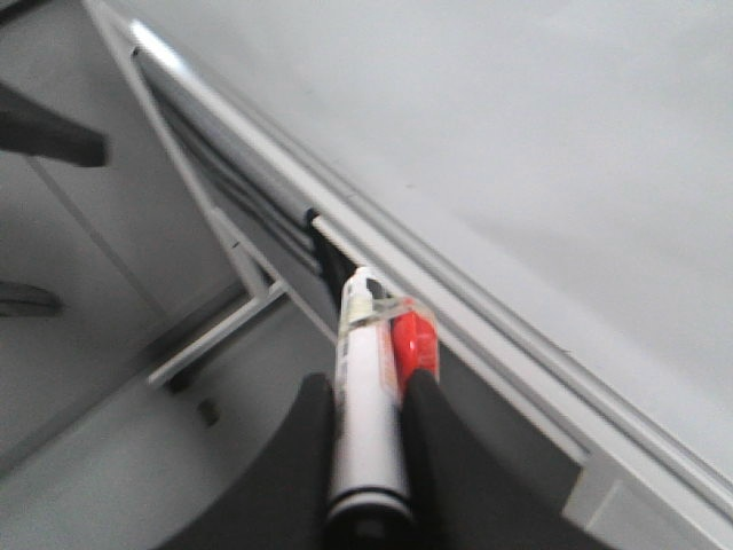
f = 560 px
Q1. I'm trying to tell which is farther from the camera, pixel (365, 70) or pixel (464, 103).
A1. pixel (365, 70)

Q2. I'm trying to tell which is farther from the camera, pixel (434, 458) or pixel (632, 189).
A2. pixel (632, 189)

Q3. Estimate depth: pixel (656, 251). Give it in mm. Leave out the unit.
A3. 183

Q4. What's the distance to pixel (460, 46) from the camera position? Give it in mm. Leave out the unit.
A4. 198

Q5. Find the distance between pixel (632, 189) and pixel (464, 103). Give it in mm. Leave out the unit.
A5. 72

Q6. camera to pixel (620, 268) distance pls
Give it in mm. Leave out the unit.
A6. 203

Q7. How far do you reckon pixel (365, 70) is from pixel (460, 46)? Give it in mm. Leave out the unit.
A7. 70

